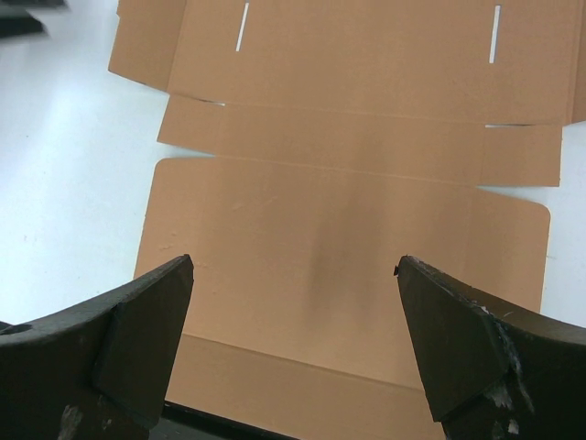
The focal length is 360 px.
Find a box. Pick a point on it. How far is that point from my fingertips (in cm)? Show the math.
Where the fingertips would meet: at (294, 263), depth ~ 14.9 cm
Box: at (354, 119), depth ~ 34.9 cm
Ahead = object depth - fingertip depth = 34.9 - 14.9 = 20.0 cm
Right of the fingertips ~ 5.7 cm
Down from the fingertips ~ -11.7 cm
Straight-line distance = sqrt(ahead**2 + right**2 + down**2) = sqrt(20.0**2 + 5.7**2 + (-11.7)**2) = 23.9 cm
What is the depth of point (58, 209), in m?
0.405
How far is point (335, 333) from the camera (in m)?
0.326
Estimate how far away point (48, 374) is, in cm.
6.4
